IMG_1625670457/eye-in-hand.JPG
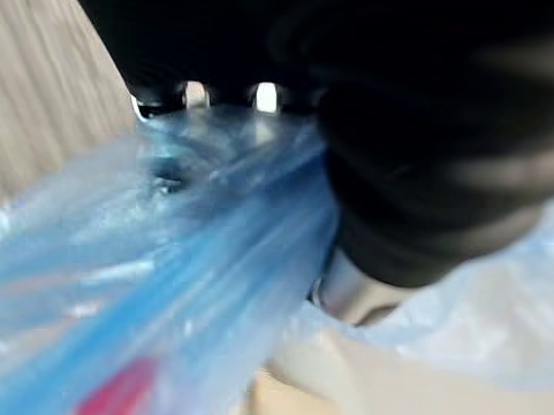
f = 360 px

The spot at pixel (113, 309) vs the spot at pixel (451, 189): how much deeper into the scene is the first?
0.037 metres
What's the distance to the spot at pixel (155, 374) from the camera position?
0.102 metres
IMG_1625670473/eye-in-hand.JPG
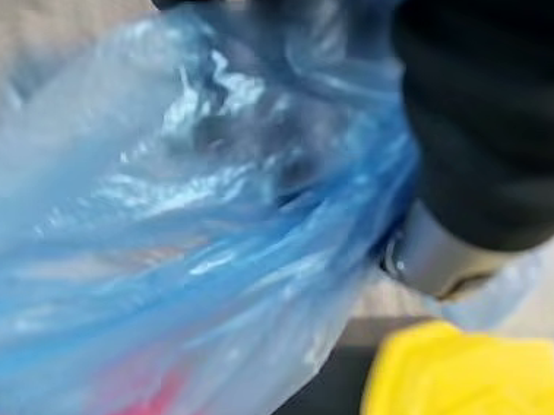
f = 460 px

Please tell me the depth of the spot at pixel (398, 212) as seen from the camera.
0.105 metres
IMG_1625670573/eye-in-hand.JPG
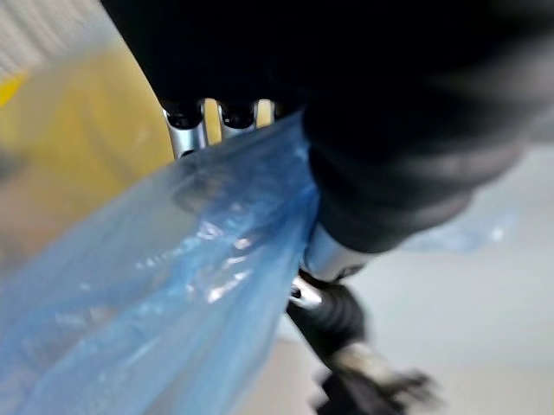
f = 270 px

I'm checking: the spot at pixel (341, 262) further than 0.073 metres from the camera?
Yes
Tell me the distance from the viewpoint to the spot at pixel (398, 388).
0.161 metres
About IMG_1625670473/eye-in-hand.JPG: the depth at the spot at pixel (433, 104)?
0.064 metres
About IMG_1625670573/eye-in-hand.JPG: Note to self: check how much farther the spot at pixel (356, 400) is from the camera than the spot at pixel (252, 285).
0.032 metres
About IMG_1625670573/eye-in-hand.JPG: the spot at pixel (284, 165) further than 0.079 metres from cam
Yes
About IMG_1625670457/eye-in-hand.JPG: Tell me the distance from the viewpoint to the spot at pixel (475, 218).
0.074 metres
